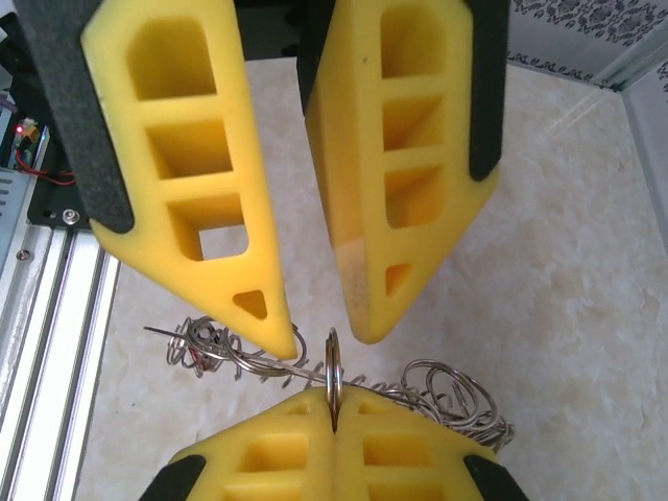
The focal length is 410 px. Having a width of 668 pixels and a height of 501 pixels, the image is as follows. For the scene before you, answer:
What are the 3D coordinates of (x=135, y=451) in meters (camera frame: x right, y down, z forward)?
(-0.161, 0.159, 0.329)

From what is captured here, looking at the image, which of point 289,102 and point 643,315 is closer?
point 289,102

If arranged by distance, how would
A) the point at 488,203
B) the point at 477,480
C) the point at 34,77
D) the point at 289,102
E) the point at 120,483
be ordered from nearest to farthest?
the point at 477,480 < the point at 34,77 < the point at 120,483 < the point at 289,102 < the point at 488,203

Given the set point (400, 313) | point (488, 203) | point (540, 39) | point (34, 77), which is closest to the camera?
point (400, 313)

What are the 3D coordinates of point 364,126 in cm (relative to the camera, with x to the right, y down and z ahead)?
(0.5, -2.0, 6.5)

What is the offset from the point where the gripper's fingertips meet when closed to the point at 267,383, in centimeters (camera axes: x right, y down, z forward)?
(-6.1, 8.2, 28.2)

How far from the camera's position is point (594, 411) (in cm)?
46.4

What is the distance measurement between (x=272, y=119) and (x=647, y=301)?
1.779 feet

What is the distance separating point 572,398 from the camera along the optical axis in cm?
46.2

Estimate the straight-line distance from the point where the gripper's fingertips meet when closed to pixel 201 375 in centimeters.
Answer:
29.5

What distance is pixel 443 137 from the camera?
6.9cm

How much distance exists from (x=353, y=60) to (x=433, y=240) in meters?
0.033

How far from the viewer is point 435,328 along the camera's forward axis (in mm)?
443

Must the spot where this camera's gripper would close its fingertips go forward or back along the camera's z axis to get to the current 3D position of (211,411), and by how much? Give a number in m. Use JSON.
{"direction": "forward", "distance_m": 0.261}

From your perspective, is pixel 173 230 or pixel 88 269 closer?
pixel 173 230

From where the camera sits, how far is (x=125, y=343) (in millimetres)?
353

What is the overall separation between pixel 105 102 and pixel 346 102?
37 millimetres

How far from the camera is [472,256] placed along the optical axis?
48.7cm

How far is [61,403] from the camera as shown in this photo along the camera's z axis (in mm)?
326

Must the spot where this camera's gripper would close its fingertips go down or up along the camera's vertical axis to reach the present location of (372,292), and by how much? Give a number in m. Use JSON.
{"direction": "up", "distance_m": 0.028}

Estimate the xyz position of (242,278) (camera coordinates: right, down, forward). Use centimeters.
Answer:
(-1.5, 0.4, 6.8)

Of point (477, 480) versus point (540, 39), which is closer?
point (477, 480)

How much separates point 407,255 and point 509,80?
0.651 m

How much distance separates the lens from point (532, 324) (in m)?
0.480

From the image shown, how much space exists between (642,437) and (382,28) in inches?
23.26

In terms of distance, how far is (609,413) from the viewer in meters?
0.469
